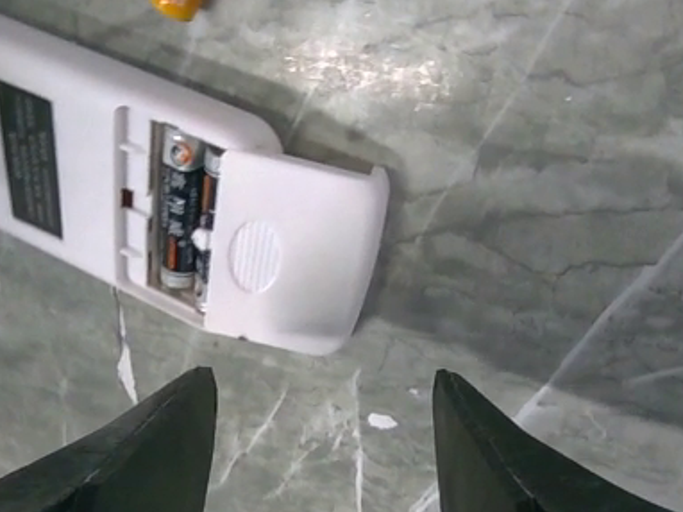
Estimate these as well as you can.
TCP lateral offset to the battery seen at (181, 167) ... 1.2 in to the left
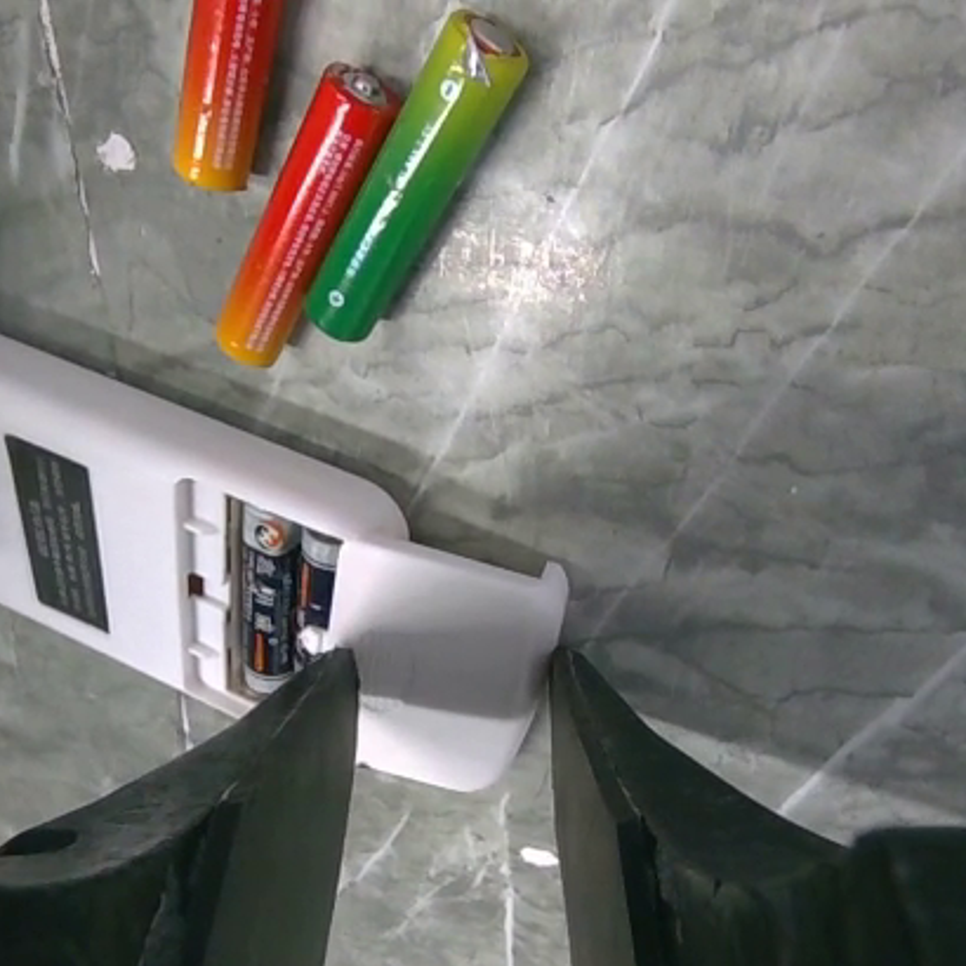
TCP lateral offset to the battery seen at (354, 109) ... 0.4 in to the left
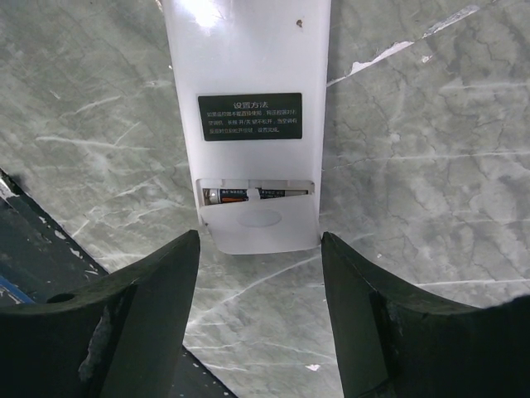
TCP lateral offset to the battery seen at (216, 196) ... 0.7 in to the left
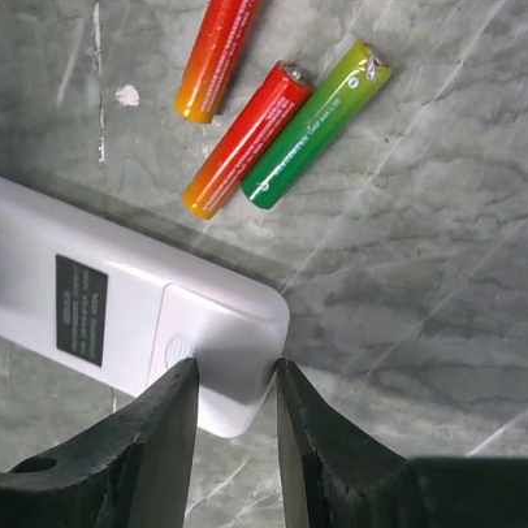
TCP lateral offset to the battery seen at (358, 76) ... 1.1 in to the right
